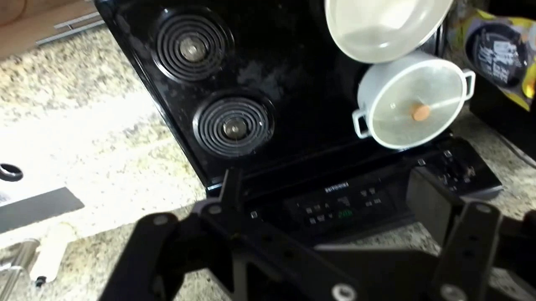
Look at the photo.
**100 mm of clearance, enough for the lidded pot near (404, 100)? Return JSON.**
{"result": false}

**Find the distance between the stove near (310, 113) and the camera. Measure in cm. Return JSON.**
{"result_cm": 84.8}

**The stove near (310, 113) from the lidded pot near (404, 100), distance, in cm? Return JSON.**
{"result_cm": 23.9}

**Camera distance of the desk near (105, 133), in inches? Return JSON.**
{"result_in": 33.4}

